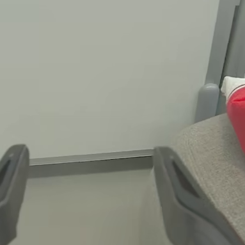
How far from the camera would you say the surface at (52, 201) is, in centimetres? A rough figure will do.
68 cm
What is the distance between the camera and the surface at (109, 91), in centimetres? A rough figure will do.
62 cm
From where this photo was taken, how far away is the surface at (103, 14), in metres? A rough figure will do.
0.53 m
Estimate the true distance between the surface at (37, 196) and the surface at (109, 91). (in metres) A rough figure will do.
0.29 m
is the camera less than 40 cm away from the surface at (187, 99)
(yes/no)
No
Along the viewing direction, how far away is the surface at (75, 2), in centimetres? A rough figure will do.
52 cm
